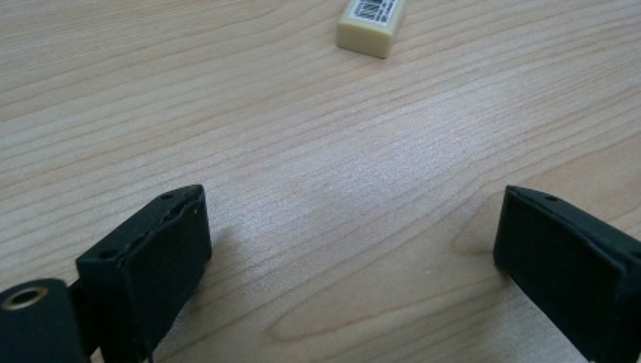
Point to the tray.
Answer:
not in the image
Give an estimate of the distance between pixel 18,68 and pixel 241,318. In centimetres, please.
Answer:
14.0
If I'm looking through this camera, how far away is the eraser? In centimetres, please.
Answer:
13.0
